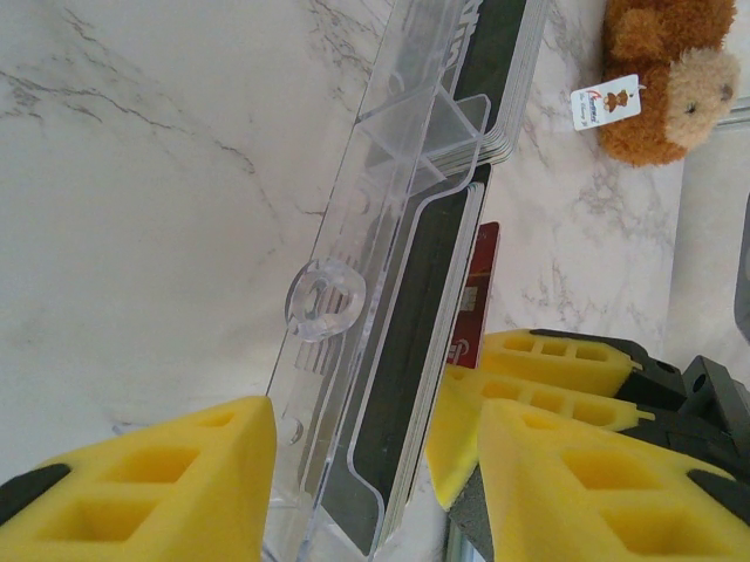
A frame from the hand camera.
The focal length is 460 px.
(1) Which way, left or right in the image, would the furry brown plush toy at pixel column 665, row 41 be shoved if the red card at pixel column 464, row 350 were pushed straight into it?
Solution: Right.
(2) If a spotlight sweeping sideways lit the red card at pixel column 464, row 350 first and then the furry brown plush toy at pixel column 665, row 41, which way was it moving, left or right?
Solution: Right.
